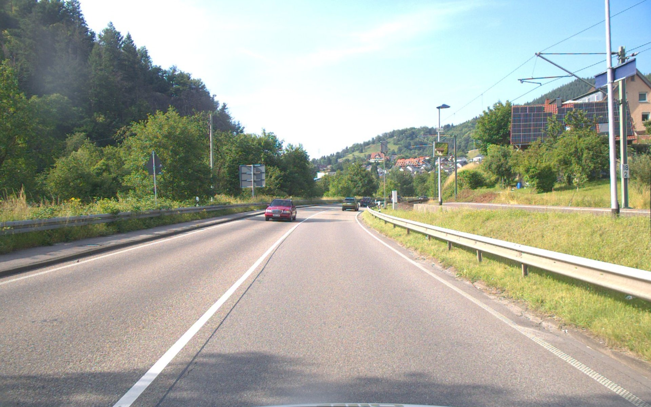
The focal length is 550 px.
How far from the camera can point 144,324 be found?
6.48 meters

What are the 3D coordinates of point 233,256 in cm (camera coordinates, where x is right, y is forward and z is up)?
(-245, 1381, -136)

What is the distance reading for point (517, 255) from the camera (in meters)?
9.53

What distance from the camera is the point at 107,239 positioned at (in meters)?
16.6

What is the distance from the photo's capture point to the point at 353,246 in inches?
693

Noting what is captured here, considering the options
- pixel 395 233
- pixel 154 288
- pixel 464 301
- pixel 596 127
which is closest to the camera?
pixel 464 301

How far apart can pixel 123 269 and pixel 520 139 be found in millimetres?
59415

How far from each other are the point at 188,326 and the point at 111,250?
9282 millimetres

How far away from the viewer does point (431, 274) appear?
440 inches

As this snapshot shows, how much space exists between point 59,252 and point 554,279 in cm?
1095

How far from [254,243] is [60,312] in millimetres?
10863

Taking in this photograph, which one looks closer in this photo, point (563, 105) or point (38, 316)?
point (38, 316)

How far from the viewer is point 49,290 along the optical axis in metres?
8.57

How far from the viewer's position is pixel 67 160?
5765 cm

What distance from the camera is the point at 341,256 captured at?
47.6 ft

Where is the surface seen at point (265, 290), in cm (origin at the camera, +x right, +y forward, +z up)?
(-106, 897, -140)

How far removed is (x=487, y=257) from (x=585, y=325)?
6082mm

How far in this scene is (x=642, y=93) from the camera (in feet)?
244

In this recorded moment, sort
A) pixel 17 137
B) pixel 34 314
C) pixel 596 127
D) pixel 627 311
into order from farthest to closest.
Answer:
pixel 596 127 → pixel 17 137 → pixel 34 314 → pixel 627 311

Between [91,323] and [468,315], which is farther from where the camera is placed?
[468,315]

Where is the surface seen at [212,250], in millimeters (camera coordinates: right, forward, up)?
(-3346, 15459, -1343)

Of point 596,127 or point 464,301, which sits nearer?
point 464,301

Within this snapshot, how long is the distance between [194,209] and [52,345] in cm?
2707
